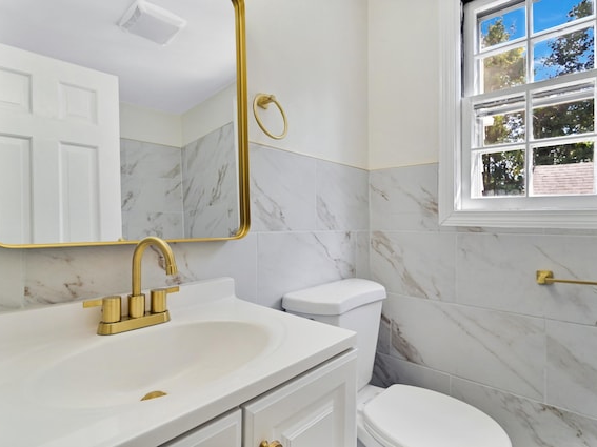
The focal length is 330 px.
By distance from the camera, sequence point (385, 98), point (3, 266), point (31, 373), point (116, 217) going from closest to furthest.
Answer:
point (31, 373), point (3, 266), point (116, 217), point (385, 98)

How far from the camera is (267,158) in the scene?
1214mm

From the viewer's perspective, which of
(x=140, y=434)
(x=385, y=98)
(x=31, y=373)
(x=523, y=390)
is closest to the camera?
(x=140, y=434)

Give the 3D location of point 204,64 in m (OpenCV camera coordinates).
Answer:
(-0.29, -0.50, 1.06)

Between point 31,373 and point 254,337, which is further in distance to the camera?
point 254,337

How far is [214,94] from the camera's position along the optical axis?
1.07 m

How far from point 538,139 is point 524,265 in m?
0.51

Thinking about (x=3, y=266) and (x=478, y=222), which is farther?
(x=478, y=222)

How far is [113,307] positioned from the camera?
765 mm

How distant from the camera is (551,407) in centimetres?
123

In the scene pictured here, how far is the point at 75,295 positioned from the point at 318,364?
0.59 meters

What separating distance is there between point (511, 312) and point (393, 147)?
0.89 m

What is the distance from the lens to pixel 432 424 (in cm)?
110

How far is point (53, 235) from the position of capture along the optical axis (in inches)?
30.1

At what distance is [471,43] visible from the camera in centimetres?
147

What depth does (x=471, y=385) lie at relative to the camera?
140 centimetres

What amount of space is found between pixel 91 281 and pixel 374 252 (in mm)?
1252

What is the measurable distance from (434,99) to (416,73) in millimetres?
168

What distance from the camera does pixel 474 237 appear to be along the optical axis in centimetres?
140

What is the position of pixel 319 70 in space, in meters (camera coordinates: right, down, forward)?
(0.09, -0.66, 1.45)

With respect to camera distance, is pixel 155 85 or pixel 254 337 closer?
pixel 254 337

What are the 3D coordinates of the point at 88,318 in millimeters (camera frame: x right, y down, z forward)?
(-483, 219, 785)

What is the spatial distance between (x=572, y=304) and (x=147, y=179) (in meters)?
1.48
